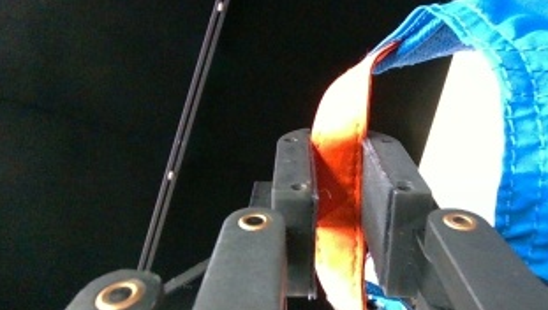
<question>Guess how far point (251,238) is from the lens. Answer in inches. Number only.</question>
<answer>2.7</answer>
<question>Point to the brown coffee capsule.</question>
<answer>brown coffee capsule not visible</answer>
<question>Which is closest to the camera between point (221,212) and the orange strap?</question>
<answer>orange strap</answer>
